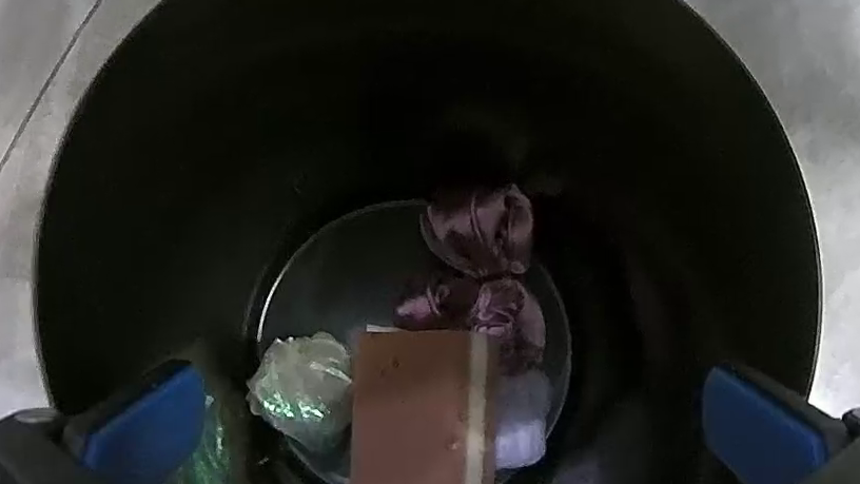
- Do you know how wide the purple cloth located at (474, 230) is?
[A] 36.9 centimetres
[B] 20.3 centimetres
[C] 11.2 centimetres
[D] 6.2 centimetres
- [D]
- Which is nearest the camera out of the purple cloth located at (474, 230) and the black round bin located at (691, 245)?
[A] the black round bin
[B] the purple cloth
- [A]
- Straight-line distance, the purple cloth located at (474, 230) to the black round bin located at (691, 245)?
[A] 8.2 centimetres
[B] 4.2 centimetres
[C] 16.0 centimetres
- [C]
